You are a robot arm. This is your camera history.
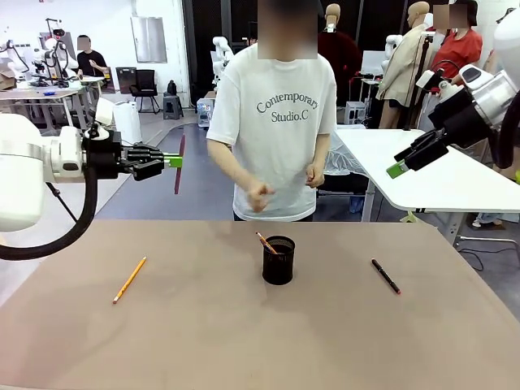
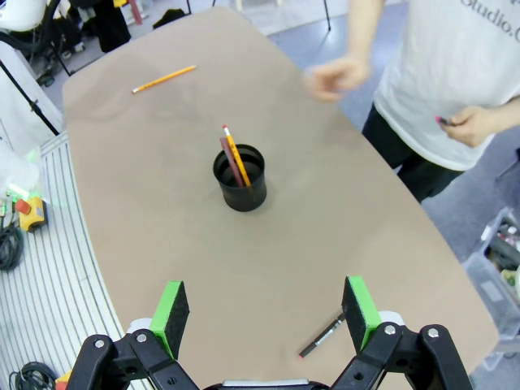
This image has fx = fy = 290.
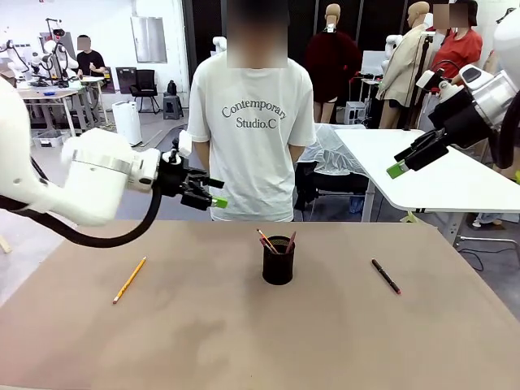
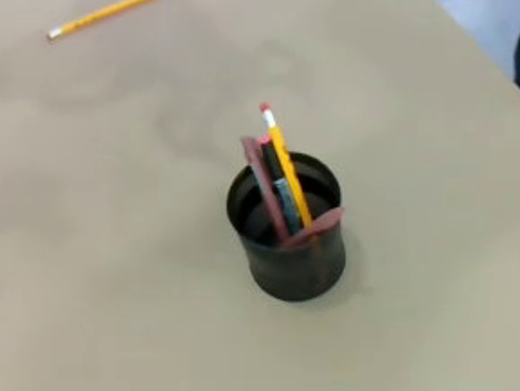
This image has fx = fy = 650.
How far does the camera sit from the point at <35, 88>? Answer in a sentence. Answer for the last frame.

From the look of it, the point at <35, 88> is 707 millimetres from the camera.

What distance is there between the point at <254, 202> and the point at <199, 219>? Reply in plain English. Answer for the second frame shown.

Straight-line distance, the point at <254, 202> to the point at <199, 219>: 109 millimetres.

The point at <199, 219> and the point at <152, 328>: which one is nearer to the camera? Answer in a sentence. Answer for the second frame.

In the depth comparison of the point at <199, 219> and the point at <152, 328>, the closer one is the point at <152, 328>.

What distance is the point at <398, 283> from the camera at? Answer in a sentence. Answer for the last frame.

Relative to the camera, the point at <398, 283> sits at a depth of 525 millimetres.

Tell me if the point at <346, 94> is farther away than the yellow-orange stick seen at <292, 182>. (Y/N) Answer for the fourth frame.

Y

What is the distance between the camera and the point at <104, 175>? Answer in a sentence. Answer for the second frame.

From the lens, the point at <104, 175> is about 590 millimetres away.

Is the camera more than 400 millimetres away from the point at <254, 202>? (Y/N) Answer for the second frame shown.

Y

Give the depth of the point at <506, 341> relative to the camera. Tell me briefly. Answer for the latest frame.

The point at <506, 341> is at a depth of 485 millimetres.

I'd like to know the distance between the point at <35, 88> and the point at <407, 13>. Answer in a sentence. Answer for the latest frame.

The point at <35, 88> and the point at <407, 13> sit about 417 millimetres from each other.

